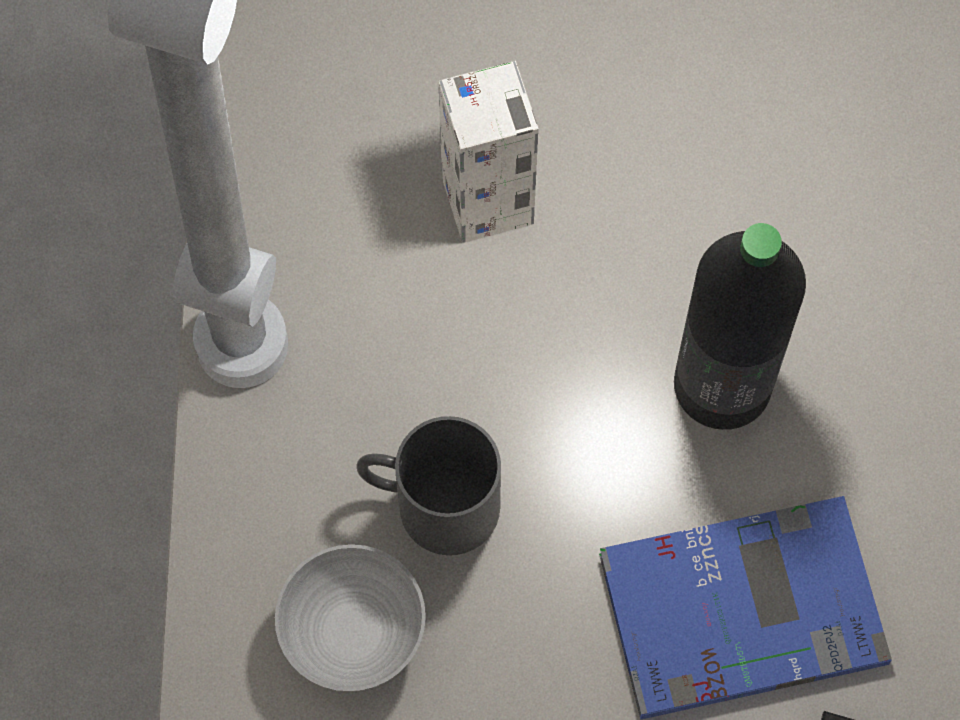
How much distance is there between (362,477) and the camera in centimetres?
198.1

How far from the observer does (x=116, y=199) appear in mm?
3149

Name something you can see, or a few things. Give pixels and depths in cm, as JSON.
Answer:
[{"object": "book", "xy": [743, 607], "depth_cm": 197.2}, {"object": "mug", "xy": [443, 483], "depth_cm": 202.6}]

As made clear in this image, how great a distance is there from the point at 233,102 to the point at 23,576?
1.010 meters

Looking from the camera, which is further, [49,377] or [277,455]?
[49,377]

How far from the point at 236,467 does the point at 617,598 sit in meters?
0.355

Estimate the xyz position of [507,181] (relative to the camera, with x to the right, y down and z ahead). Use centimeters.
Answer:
(2.4, -15.6, 201.9)

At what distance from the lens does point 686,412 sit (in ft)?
6.733

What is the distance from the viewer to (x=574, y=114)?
2.161 meters

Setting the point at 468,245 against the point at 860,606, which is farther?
the point at 468,245

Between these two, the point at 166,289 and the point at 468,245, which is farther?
the point at 166,289

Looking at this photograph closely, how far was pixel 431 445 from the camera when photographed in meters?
1.985

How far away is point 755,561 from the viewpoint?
198.7cm

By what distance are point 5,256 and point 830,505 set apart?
1.484m

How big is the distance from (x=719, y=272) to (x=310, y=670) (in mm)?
484

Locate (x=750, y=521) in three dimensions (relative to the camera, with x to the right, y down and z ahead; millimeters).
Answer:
(234, 140, 2000)

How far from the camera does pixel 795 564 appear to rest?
6.515ft

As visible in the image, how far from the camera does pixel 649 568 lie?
198.5cm
